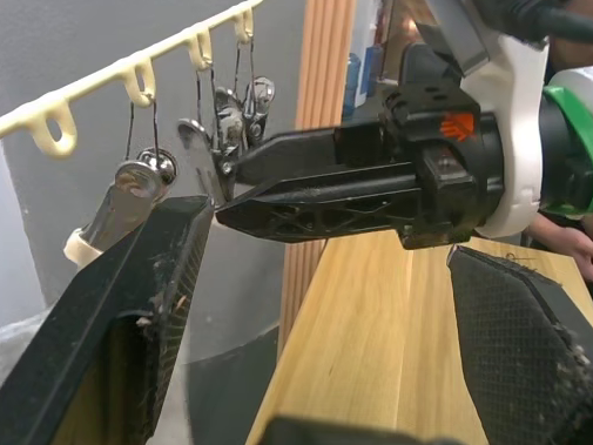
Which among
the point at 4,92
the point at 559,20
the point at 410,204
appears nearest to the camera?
the point at 559,20

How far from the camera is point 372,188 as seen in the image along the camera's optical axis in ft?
0.463

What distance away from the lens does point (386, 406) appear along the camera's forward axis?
36.1 cm

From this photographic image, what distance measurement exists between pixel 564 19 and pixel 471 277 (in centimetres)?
6.6

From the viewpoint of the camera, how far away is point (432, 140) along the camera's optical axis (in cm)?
14.5

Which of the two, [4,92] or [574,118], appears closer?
[574,118]

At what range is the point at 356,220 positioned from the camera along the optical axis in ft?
0.478

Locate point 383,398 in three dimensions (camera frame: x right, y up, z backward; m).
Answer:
(0.069, -0.141, -0.368)

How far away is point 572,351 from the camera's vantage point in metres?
0.064

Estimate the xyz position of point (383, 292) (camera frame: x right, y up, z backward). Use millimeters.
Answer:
(91, -74, -484)

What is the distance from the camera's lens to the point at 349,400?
371mm

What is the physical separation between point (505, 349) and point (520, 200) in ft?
0.277

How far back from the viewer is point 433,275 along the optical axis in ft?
1.682

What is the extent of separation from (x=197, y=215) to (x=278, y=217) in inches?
2.42

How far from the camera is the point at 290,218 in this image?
14.4 cm

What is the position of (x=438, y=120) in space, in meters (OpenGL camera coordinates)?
(0.046, 0.033, -0.147)

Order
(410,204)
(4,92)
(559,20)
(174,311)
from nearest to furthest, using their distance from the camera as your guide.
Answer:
(174,311)
(559,20)
(410,204)
(4,92)

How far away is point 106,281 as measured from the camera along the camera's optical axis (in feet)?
0.221

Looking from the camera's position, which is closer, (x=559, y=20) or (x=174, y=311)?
(x=174, y=311)

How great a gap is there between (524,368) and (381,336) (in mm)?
367

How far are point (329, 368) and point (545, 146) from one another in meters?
0.300

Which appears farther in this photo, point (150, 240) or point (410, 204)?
point (410, 204)

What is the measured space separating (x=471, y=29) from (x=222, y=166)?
9.5 centimetres
